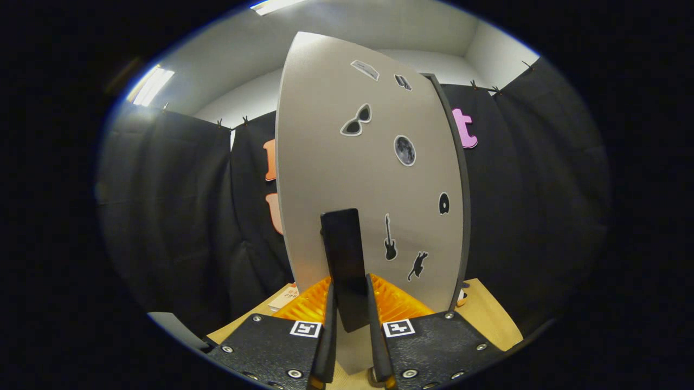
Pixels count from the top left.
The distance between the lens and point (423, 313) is 0.07m.
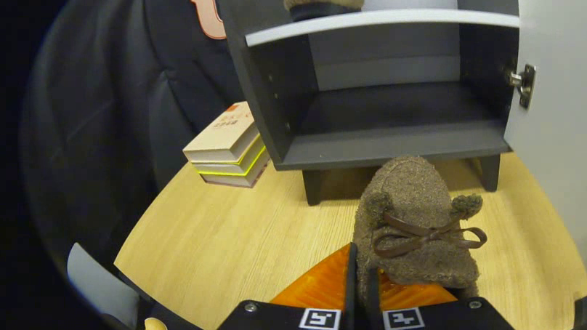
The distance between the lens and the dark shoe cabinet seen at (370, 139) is 0.33m.
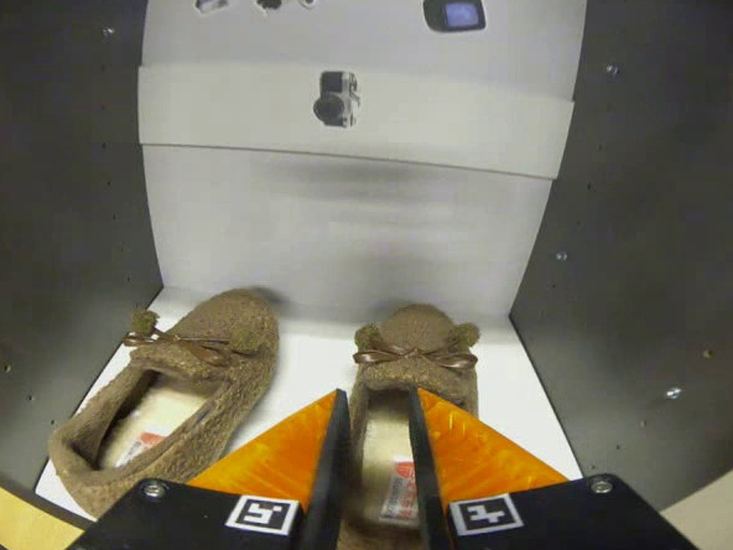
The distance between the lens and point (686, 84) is 0.13m.
